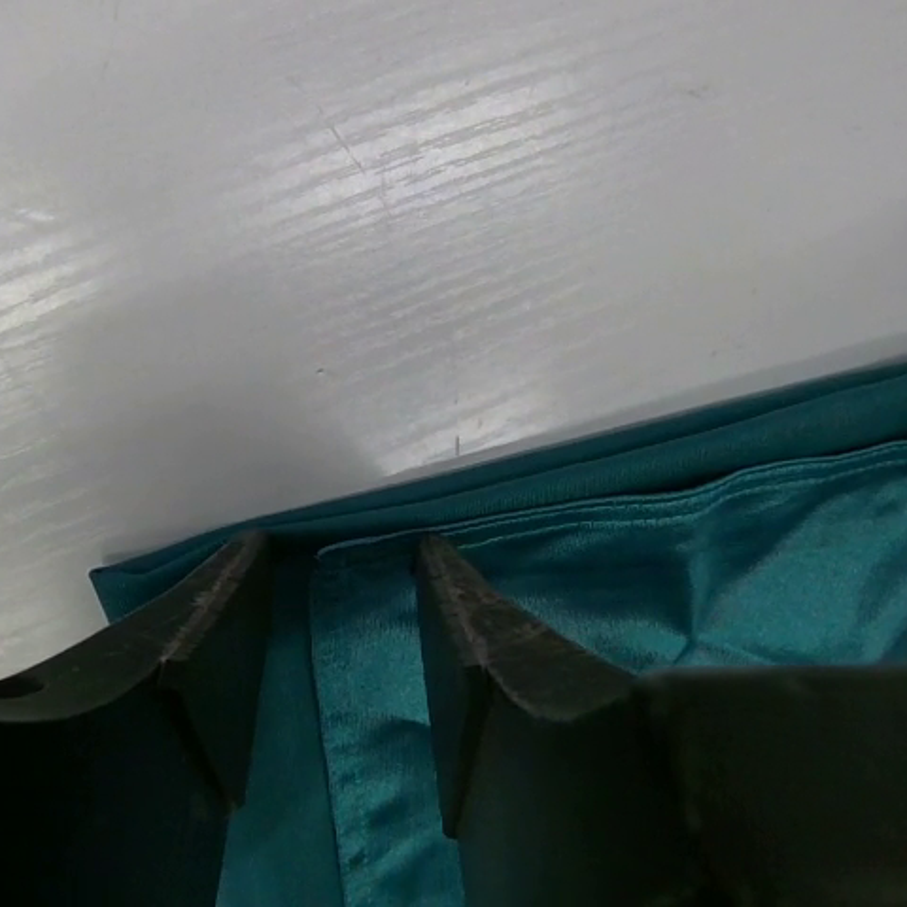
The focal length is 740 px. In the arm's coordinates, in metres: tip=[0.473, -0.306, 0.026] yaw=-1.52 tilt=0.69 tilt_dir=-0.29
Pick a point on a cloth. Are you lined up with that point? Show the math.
Cloth: at (788, 528)
Going straight down, the gripper lands at: (339, 539)
Gap right in the image ≈ 0.110 m
Gap up in the image ≈ -0.008 m
Image right, in the arm's axes = (cos(yaw), sin(yaw)) = (cos(-1.52), sin(-1.52)) = (0.051, -0.999)
Image up, in the arm's axes = (-sin(yaw), cos(yaw)) = (0.999, 0.051)
Move = gap right × image right + gap up × image up = 0.110 × (0.051, -0.999) + (-0.008) × (0.999, 0.051) = (-0.002, -0.110) m
Target = tip + move = (0.473, -0.306) + (-0.002, -0.110) = (0.471, -0.416) m
Distance to move = √((-0.002)² + (-0.110)²) = 0.110 m
Lined up (within 0.02 m)? 0.110 ≥ 0.02, so no
